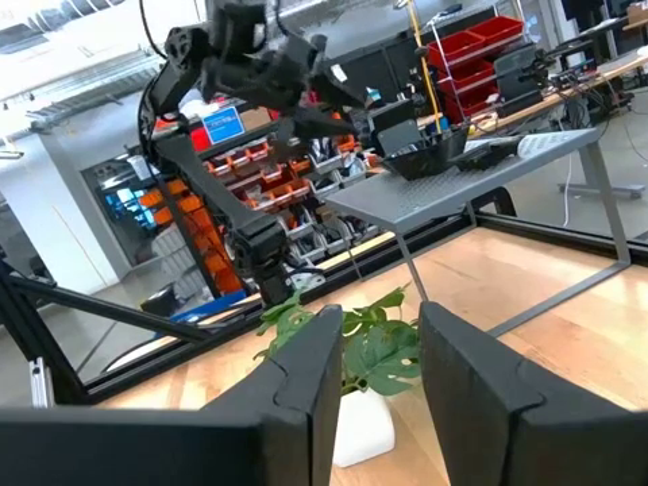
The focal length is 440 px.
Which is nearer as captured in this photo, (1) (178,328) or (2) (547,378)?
(2) (547,378)

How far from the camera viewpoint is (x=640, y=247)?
0.452 metres

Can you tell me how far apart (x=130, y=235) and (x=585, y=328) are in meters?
4.779

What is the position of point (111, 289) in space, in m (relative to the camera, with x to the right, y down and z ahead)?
(-2.171, 0.477, 4.475)

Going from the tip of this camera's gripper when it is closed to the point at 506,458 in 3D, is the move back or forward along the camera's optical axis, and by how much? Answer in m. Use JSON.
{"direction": "back", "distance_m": 0.048}

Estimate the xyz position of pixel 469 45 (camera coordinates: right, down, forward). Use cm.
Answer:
(149.7, -204.0, 445.5)

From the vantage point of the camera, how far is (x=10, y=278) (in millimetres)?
647

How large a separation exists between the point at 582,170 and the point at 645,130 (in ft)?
3.337

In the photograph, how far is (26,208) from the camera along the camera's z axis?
4231 millimetres

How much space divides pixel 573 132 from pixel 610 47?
5175 mm

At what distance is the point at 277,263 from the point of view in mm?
727

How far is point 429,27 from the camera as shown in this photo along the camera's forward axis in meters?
4.465

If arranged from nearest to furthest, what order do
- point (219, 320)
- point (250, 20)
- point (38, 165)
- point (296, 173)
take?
point (250, 20) < point (219, 320) < point (296, 173) < point (38, 165)

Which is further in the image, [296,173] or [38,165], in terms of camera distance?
[38,165]

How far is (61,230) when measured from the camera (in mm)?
4343

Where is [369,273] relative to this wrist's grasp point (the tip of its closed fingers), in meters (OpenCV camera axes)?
(0.066, 0.034, 0.648)

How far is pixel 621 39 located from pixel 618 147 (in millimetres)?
2064

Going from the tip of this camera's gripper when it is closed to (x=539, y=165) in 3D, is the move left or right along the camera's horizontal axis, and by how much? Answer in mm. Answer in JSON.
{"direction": "right", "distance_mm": 197}

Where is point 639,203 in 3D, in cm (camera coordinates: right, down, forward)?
(186.7, -23.6, 252.2)

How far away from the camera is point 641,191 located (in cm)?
266.5

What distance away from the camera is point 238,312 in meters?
0.797

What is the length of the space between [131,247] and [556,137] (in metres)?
4.726

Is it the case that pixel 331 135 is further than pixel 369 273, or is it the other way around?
pixel 369 273

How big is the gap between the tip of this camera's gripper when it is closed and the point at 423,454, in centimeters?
27.6

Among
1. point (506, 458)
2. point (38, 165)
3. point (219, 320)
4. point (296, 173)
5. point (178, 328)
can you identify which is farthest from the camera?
point (38, 165)

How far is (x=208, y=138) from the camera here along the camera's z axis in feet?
7.047

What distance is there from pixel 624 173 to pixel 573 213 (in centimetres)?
72.1
